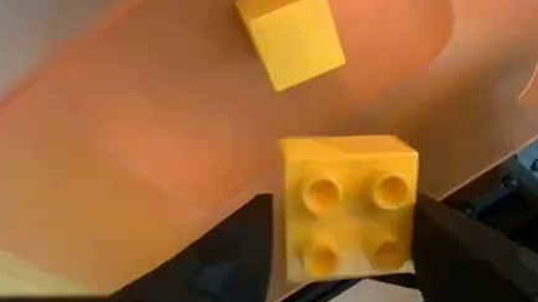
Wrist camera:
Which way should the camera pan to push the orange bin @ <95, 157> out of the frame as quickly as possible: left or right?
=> right
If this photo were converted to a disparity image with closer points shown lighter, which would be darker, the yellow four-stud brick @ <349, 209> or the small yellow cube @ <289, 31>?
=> the small yellow cube
